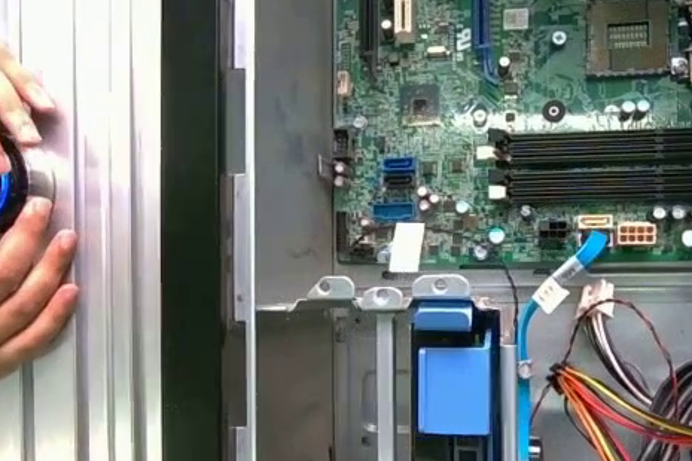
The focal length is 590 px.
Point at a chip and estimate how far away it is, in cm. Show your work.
Position in the image: (627, 28)
Edge pixels: (588, 37), (667, 37)
Apparent size = 667 - 588 = 79 px
Real size ~ 4.0 cm
Depth = focal length * real size / apparent size = 590 * 4.0 / 79 = 29.9 cm
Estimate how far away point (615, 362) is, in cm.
28.8
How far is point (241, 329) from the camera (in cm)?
17.7
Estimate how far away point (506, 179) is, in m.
0.304
